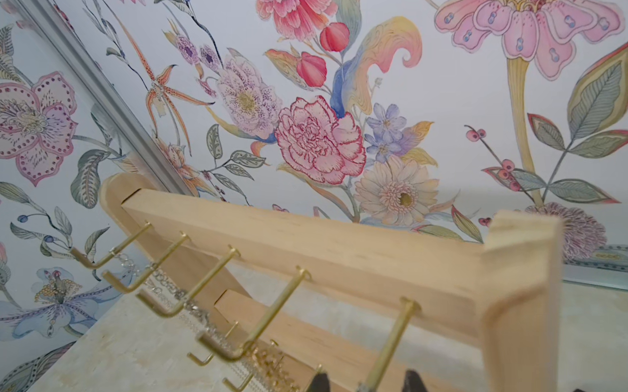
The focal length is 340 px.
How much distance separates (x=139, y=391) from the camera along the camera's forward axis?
0.49 meters

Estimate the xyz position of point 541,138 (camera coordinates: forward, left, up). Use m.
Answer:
(0.285, -0.213, 0.050)

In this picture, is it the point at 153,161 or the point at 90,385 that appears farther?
the point at 153,161

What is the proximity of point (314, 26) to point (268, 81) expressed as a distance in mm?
112

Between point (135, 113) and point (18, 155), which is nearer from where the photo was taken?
point (18, 155)

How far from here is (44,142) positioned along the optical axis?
0.66 m

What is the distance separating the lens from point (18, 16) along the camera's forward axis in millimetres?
636

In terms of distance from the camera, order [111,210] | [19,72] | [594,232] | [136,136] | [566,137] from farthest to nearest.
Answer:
1. [136,136]
2. [19,72]
3. [594,232]
4. [566,137]
5. [111,210]

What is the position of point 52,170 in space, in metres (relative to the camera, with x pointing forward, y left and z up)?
(0.671, 0.451, 0.040)

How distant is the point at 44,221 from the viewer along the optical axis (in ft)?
2.19

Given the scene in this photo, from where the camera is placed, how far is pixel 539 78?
25.9cm

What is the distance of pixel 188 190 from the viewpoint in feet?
2.65

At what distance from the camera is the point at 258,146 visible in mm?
552

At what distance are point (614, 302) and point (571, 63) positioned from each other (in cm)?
21.7

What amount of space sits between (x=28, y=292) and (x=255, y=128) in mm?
484

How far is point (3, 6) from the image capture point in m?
0.62

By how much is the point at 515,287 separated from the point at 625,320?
34.2 centimetres

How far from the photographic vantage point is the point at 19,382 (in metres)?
0.65

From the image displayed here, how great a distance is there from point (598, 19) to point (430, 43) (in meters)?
0.13

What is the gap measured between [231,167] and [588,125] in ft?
1.78

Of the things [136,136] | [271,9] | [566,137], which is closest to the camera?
[566,137]

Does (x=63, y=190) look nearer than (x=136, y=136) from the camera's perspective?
Yes

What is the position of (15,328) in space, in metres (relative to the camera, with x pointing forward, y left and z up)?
(0.644, 0.492, -0.210)
